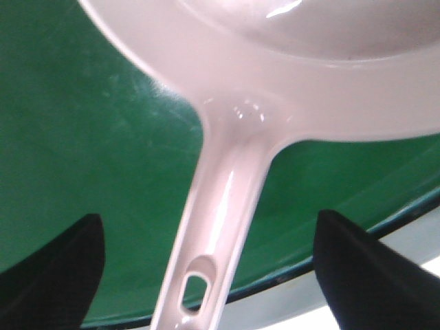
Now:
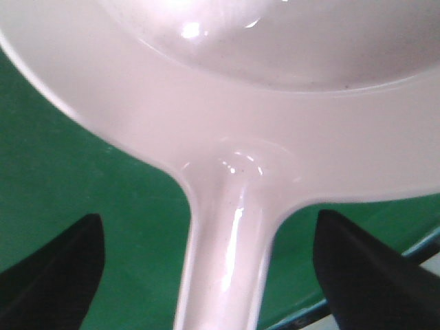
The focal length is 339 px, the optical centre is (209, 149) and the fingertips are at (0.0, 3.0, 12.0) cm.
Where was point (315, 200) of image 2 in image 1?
[303, 136]
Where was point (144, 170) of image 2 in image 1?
[162, 119]
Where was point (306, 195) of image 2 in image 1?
[297, 132]
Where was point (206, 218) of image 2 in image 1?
[215, 152]
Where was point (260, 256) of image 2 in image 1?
[253, 188]
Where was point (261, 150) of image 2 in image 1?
[265, 100]
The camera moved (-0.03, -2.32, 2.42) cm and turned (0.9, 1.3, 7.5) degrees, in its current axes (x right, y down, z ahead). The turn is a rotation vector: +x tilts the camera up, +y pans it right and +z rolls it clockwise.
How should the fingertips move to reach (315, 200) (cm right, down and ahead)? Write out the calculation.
In image 1: (303, 136)
Lens distortion: small
With the camera's turn undone = (303, 136) rotated by (-0.9, -1.3, -7.5) degrees = (293, 130)
Shift in y = 130 - 200 = -70 px
Pixels from centre = 130 - 149 = -19 px
Depth = (focal length · move down - pixels from centre · move ahead) / shift = (339 · (-2.32) - (-19) · 2.42) / (-70) = (-786.48 - (-45.98)) / (-70) = -740.5 / (-70) = 10.6 cm
Right of the camera = (x - centre x) · depth / focal length = (315 - 209) · 10.6 / 339 = 3.3 cm
Down from the camera = (y - centre y) · depth / focal length = (200 - 149) · 10.6 / 339 = 1.6 cm
From the fingertips = (right, down, depth) - fingertips = (3.3, 1.6, 10.6) - (0.0, 3.0, 12.0) = (3.3, -1.4, -1.4) cm
Would closing now pinch that exact spot? no
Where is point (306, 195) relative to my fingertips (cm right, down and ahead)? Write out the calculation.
In image 1: (297, 132)
Lens distortion: small
With the camera's turn undone = (297, 132) rotated by (-0.9, -1.3, -7.5) degrees = (286, 127)
Shift in y = 127 - 195 = -68 px
Pixels from centre = 127 - 149 = -22 px
Depth = (focal length · move down - pixels from centre · move ahead) / shift = (339 · (-2.32) - (-22) · 2.42) / (-68) = (-786.48 - (-53.24)) / (-68) = -733.24 / (-68) = 10.8 cm
Right of the camera = (x - centre x) · depth / focal length = (306 - 209) · 10.8 / 339 = 3.1 cm
Down from the camera = (y - centre y) · depth / focal length = (195 - 149) · 10.8 / 339 = 1.5 cm
From the fingertips = (right, down, depth) - fingertips = (3.1, 1.5, 10.8) - (0.0, 3.0, 12.0) = (3.1, -1.5, -1.2) cm
Would closing now pinch that exact spot? no
